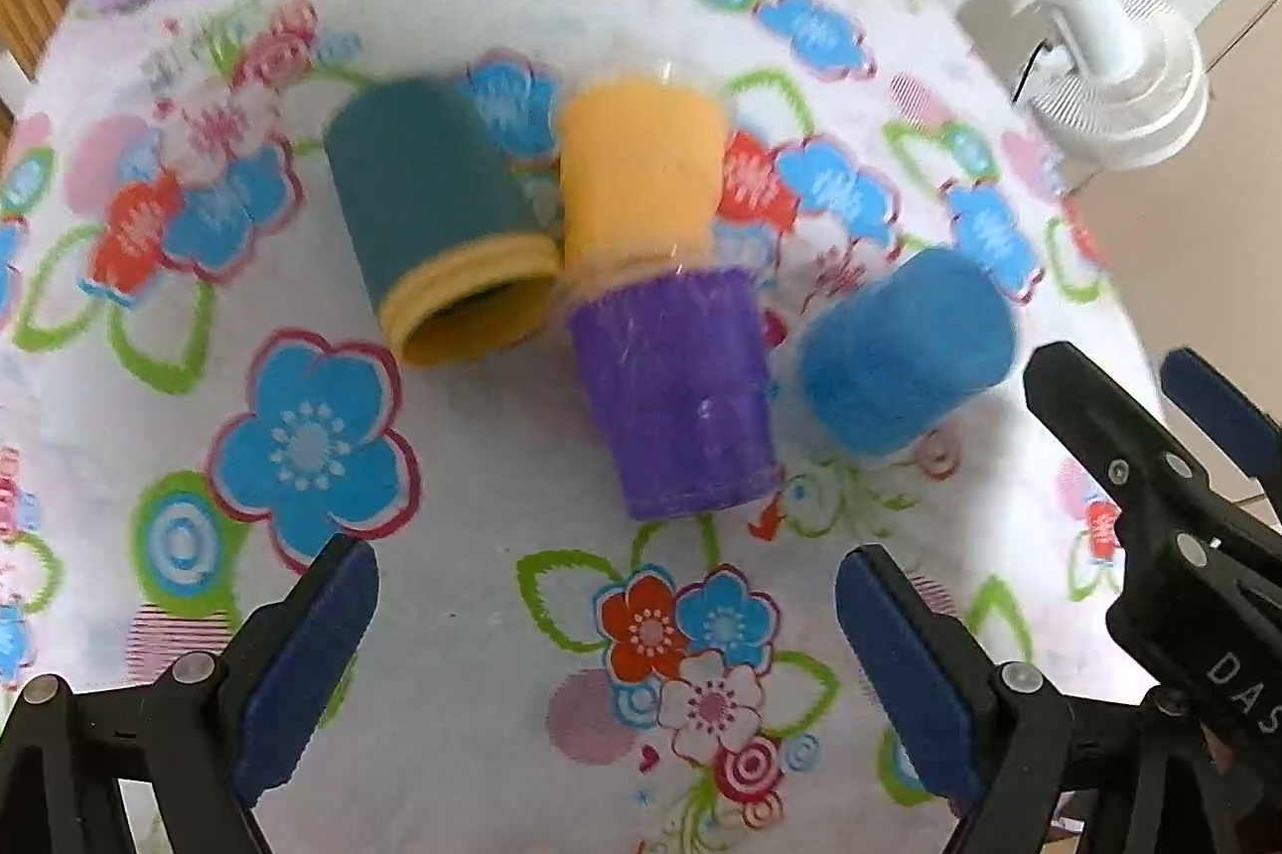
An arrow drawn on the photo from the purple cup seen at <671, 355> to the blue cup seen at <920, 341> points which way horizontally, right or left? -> right
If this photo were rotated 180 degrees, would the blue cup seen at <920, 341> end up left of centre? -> yes
